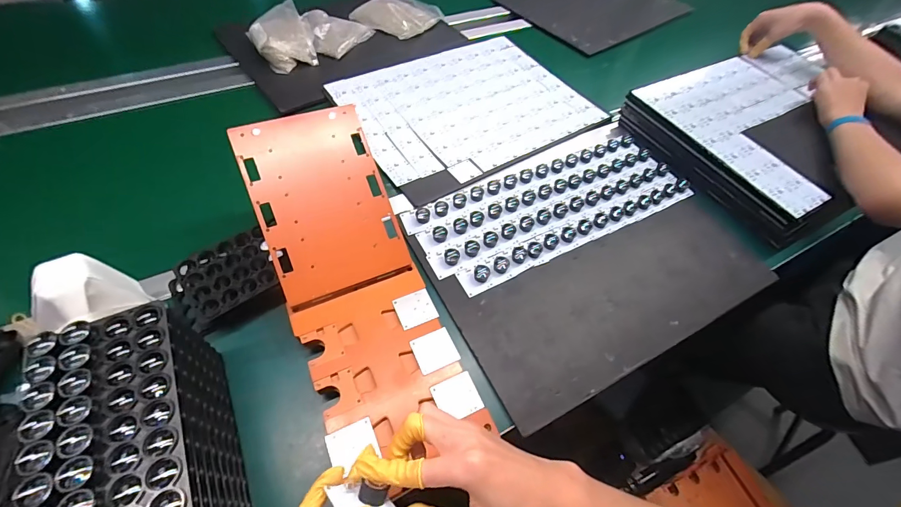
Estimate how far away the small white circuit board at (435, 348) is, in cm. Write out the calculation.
Edge pixels: (416, 359), (453, 343)
True span ≈ 5.0 cm
Span in the image = √((453 − 416)² + (359 − 343)²) = 40 px
Focal length ≈ 390 px
Distance from the camera = focal length × true span ÷ span in the image = 390 × 5.0 ÷ 40 = 48.8 cm
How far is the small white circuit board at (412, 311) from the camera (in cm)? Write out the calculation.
Edge pixels: (397, 316), (432, 302)
True span ≈ 4.9 cm
Span in the image = √((432 − 397)² + (316 − 302)²) = 38 px
Distance from the camera = focal length × true span ÷ span in the image = 390 × 4.9 ÷ 38 = 50.3 cm
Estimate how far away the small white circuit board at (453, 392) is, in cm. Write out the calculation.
Edge pixels: (436, 406), (475, 387)
True span ≈ 4.9 cm
Span in the image = √((475 − 436)² + (406 − 387)²) = 43 px
Distance from the camera = focal length × true span ÷ span in the image = 390 × 4.9 ÷ 43 = 44.4 cm
